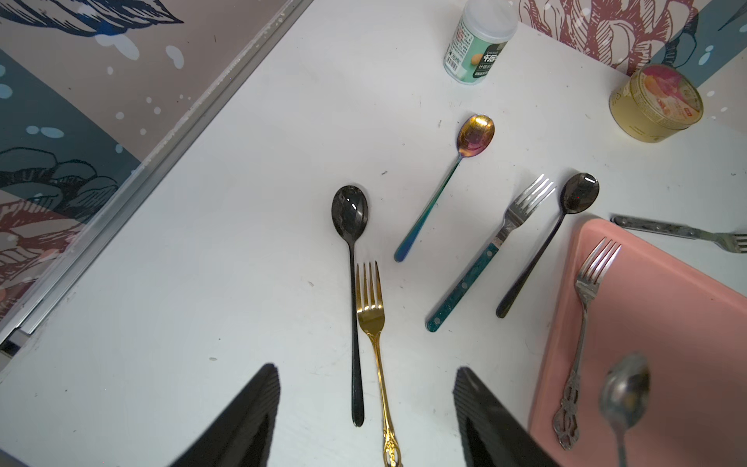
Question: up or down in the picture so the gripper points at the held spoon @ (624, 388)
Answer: down

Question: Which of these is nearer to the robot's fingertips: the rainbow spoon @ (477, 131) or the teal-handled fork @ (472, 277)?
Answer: the teal-handled fork

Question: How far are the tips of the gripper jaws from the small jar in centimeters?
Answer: 37.0cm

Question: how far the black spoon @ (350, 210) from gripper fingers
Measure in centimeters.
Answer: 19.0cm

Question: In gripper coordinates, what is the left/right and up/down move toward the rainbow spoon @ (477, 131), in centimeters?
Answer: 13.5cm to the right; 4.2cm up

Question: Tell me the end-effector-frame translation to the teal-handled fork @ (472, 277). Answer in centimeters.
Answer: 10.9cm to the right; 8.1cm down; 16.4cm forward

